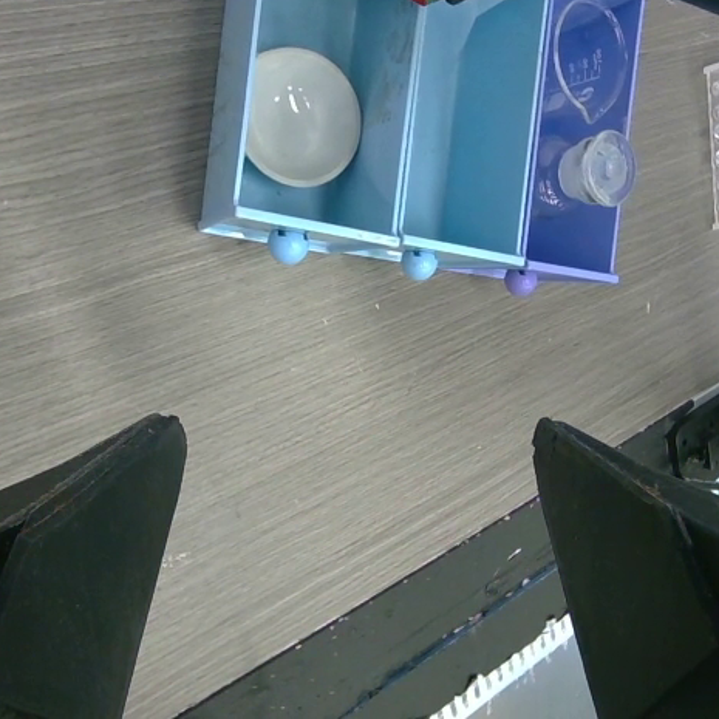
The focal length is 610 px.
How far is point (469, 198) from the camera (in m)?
0.345
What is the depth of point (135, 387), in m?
0.294
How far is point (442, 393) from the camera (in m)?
0.389
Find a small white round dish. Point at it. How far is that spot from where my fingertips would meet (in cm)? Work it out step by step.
Where the fingertips would meet: at (357, 425), depth ~ 14.9 cm
Small white round dish: at (305, 119), depth ~ 29.8 cm
Ahead = object depth - fingertip depth = 29.8 - 14.9 = 14.9 cm
Right of the fingertips ~ -2.9 cm
Down from the fingertips ~ -13.2 cm
Total distance = sqrt(ahead**2 + right**2 + down**2) = sqrt(14.9**2 + (-2.9)**2 + (-13.2)**2) = 20.1 cm
